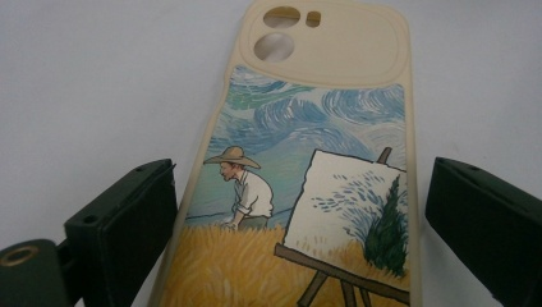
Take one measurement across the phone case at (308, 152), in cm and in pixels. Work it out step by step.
Physical size ≈ 8.0 cm
Endpoints: (200, 152), (414, 152)
Size in pixels = 414 - 200 = 214 px
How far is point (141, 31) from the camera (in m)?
0.152
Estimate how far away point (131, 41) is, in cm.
14.8
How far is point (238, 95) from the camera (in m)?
0.115
